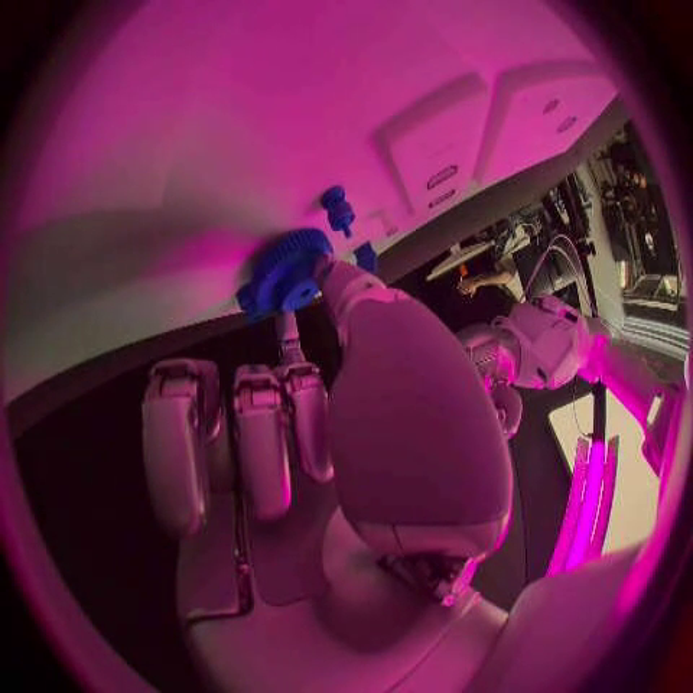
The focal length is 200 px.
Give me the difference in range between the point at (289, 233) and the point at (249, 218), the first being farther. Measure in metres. ~0.030 m
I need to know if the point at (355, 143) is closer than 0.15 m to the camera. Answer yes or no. yes
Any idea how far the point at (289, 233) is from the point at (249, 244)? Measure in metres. ~0.024 m
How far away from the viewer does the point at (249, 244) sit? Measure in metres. ~0.091 m
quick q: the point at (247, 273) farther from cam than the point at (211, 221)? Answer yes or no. yes
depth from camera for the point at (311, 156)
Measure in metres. ~0.060 m
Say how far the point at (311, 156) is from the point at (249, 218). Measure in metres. ~0.034 m
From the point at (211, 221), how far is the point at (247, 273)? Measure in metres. ~0.058 m
